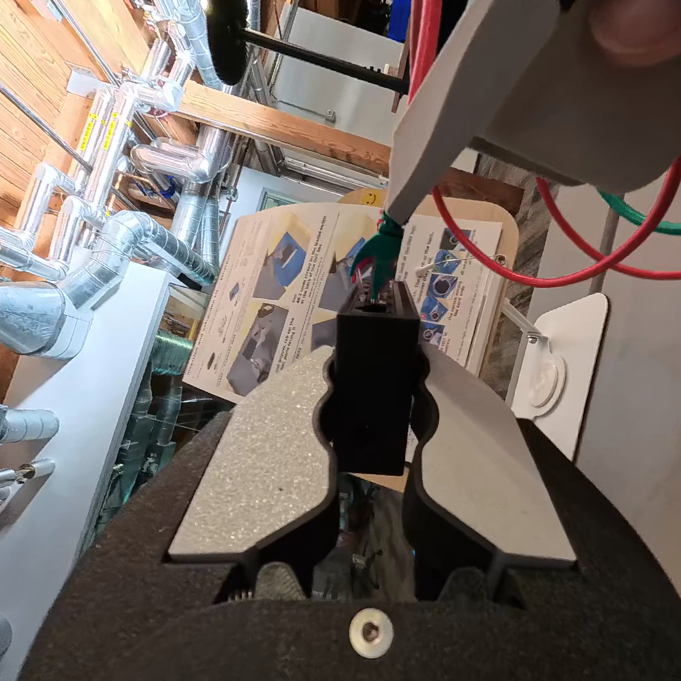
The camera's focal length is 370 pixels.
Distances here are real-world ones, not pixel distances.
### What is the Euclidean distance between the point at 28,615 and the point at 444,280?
Looks like 11.7 ft.

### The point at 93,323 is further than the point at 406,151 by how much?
It's 8.9 ft deeper.

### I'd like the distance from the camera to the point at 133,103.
It's 9.2 ft away.

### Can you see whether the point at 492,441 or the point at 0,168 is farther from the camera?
The point at 0,168 is further away.

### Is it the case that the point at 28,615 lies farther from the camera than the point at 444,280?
yep

